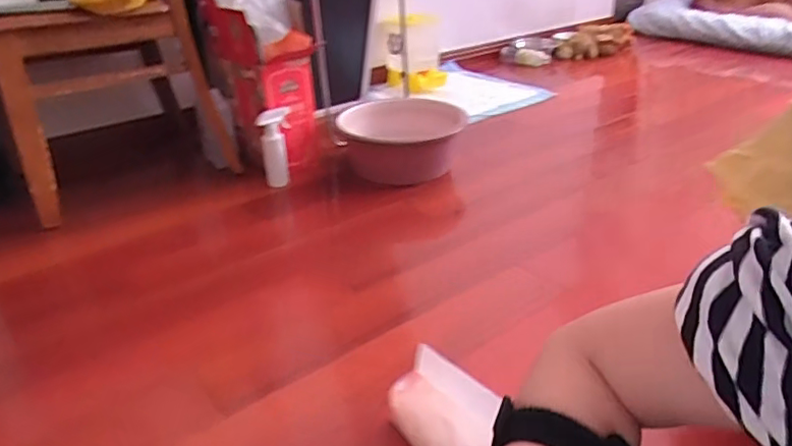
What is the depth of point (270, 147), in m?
1.432
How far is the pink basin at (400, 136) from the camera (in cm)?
150.5
